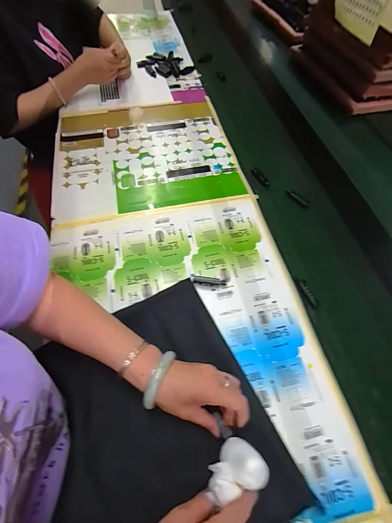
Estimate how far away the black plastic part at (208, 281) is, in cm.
43.1
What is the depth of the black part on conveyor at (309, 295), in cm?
43.7
